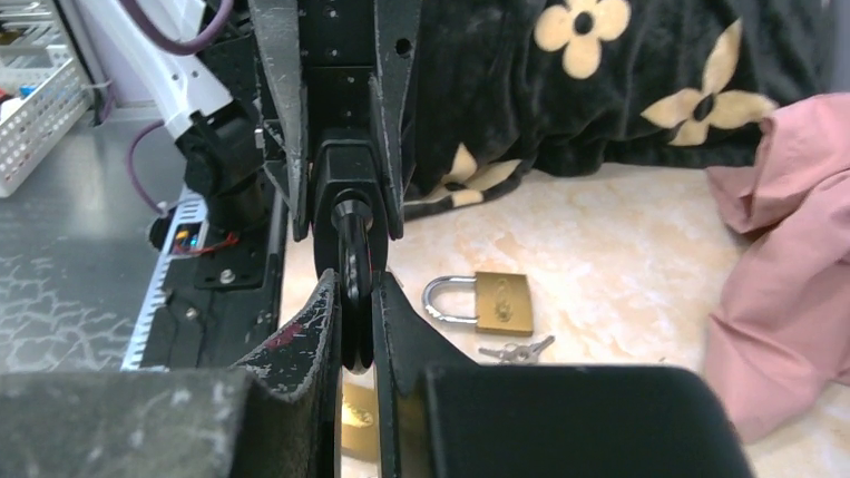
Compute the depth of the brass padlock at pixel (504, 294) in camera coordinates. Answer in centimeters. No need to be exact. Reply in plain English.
From the lens, the brass padlock at pixel (504, 294) is about 46 cm away.

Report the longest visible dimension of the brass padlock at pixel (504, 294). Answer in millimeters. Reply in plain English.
Measured end to end, the brass padlock at pixel (504, 294) is approximately 102 mm.

